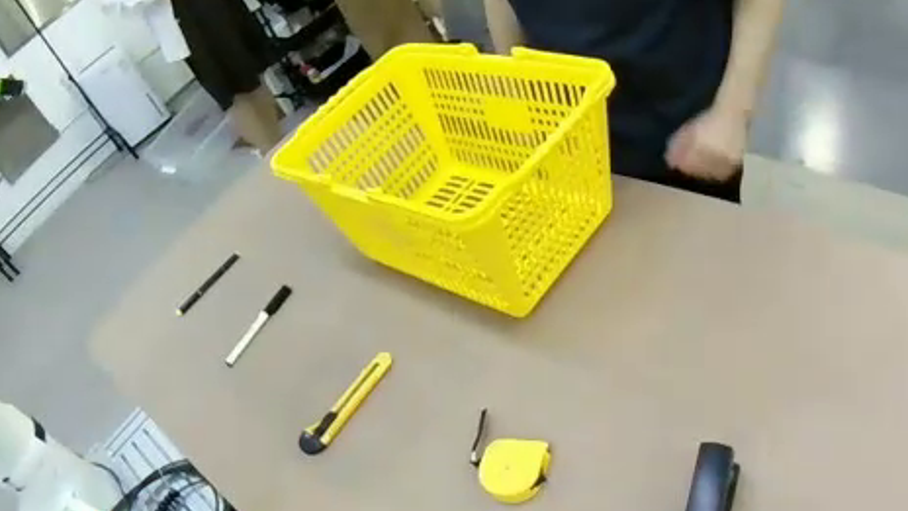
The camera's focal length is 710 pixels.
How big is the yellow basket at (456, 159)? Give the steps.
True size ≈ 32.0 cm
Edges: (380, 262), (547, 52)
Size in the image = √((547 - 380)² + (262 - 52)²) = 268 px
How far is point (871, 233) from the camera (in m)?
1.734
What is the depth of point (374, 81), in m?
0.879
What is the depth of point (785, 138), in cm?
208.4
